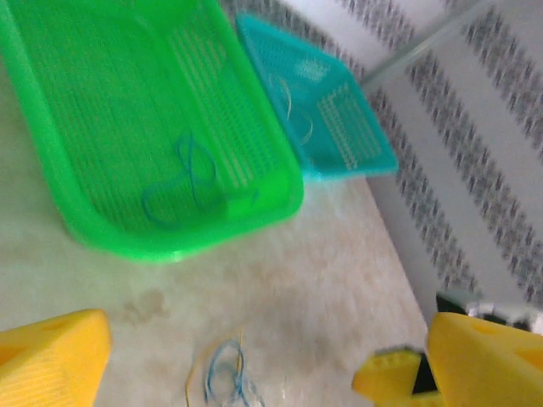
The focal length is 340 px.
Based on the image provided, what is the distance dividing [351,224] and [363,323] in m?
0.190

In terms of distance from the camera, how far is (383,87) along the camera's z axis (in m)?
0.853

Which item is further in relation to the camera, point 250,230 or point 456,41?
point 456,41

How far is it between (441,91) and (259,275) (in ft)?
2.098

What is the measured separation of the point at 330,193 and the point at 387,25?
402 mm

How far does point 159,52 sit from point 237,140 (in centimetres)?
17.2

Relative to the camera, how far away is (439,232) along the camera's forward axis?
748 millimetres

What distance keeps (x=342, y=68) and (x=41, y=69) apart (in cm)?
54.2

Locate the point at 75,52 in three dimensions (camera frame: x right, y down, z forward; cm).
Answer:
(-20.7, -16.8, 35.9)

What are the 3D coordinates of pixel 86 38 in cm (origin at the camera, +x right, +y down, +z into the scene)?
(-20.5, -19.2, 37.7)

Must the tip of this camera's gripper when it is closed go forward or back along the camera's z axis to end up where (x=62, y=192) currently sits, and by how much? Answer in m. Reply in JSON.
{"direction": "forward", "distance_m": 0.104}

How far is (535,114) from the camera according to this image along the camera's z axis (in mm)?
639

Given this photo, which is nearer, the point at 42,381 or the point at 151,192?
the point at 42,381

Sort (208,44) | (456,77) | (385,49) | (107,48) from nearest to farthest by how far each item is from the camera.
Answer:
1. (107,48)
2. (208,44)
3. (456,77)
4. (385,49)

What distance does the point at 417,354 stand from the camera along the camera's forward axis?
290mm

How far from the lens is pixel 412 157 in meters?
0.797

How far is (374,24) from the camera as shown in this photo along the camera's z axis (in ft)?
2.313

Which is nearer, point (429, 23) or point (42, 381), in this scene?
point (42, 381)

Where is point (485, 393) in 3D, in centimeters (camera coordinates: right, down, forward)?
(4.7, 4.0, 7.1)

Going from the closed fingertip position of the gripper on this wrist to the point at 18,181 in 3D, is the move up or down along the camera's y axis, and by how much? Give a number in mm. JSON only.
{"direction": "up", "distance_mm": 55}

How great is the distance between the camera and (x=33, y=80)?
212mm

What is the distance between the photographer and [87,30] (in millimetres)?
383

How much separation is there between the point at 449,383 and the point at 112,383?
25.6 centimetres

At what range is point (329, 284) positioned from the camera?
20.03 inches

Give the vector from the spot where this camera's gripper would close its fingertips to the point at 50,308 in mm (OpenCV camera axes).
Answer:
(-163, 43, 156)

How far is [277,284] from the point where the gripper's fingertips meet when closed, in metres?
0.345

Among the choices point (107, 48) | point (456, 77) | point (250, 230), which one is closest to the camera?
point (250, 230)
